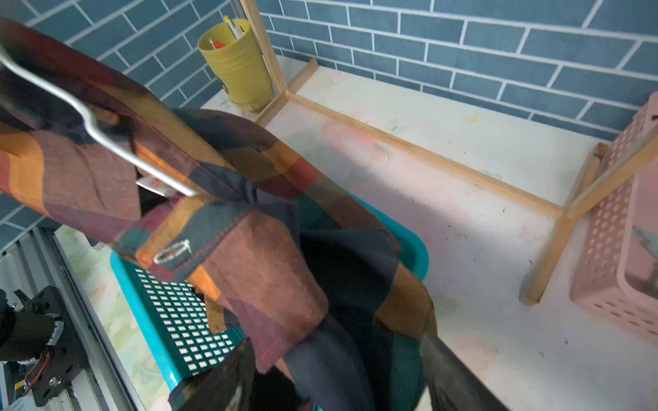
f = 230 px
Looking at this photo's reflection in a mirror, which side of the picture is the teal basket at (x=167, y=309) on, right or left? right
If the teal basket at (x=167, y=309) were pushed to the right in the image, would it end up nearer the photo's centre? yes
